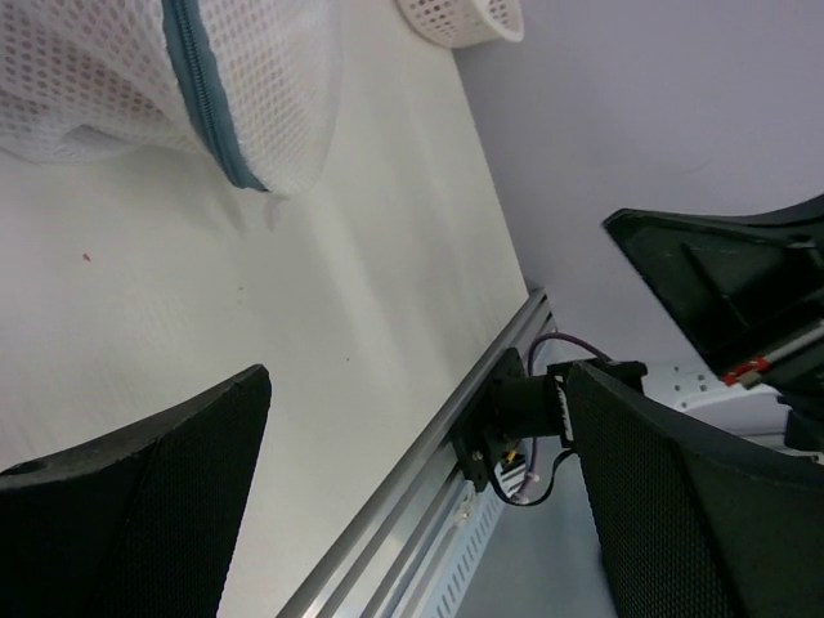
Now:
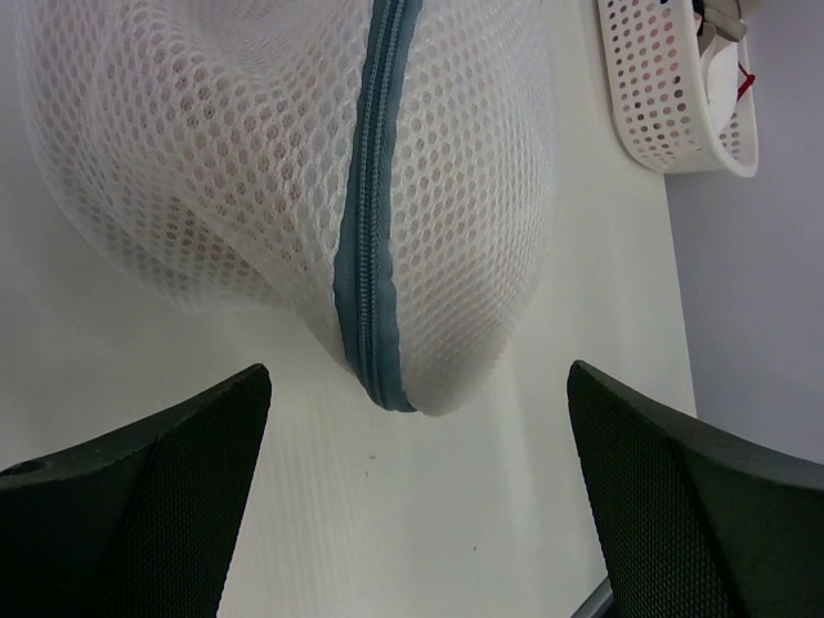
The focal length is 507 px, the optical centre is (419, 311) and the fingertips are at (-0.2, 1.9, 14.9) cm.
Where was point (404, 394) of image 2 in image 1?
[246, 162]
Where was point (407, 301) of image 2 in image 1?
[226, 71]
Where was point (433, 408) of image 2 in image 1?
[276, 178]
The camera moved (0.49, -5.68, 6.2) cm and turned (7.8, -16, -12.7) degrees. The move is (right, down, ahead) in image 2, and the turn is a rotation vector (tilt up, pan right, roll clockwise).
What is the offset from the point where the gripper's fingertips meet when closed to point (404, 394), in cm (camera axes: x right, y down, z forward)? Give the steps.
Same point in image 1: (246, 162)
Lens distortion: small
Corrected for the turn = (246, 162) rotated by (-7.8, 16, 12.7) degrees = (422, 223)
Shift in y = 223 − 394 = -171 px
Pixels from centre = 223 − 311 = -88 px
Depth = (focal length × move down − pixels from centre × move ahead) ÷ shift = (507 × (-5.68) − (-88) × 6.2) ÷ (-171) = (-2879.76 − (-545.6)) ÷ (-171) = -2334.16 ÷ (-171) = 13.7 cm
Right of the camera = (x − centre x) × depth ÷ focal length = (404 − 419) × 13.7 ÷ 507 = -0.4 cm
Down from the camera = (y − centre y) × depth ÷ focal length = (394 − 311) × 13.7 ÷ 507 = 2.2 cm
Offset = (right, down, depth) − fingertips = (-0.4, 2.2, 13.7) − (-0.2, 1.9, 14.9) = (-0.2, 0.3, -1.2) cm
Would closing now pinch that exact spot? yes
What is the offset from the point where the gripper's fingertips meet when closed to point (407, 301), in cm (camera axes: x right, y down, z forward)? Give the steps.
Same point in image 1: (226, 71)
Lens distortion: small
Corrected for the turn = (226, 71) rotated by (-7.8, 16, 12.7) degrees = (425, 142)
Shift in y = 142 − 301 = -159 px
Pixels from centre = 142 − 311 = -169 px
Depth = (focal length × move down − pixels from centre × move ahead) ÷ shift = (507 × (-5.68) − (-169) × 6.2) ÷ (-159) = (-2879.76 − (-1047.8)) ÷ (-159) = -1831.96 ÷ (-159) = 11.5 cm
Right of the camera = (x − centre x) × depth ÷ focal length = (407 − 419) × 11.5 ÷ 507 = -0.3 cm
Down from the camera = (y − centre y) × depth ÷ focal length = (301 − 311) × 11.5 ÷ 507 = -0.2 cm
Offset = (right, down, depth) − fingertips = (-0.3, -0.2, 11.5) − (-0.2, 1.9, 14.9) = (-0.1, -2.1, -3.4) cm
Would closing now pinch that exact spot? no
